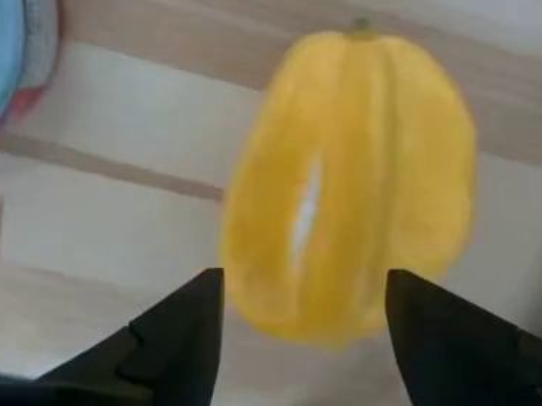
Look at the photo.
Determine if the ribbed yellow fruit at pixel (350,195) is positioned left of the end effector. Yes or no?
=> no
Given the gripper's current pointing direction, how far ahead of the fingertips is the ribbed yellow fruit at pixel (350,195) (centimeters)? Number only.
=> 1.6
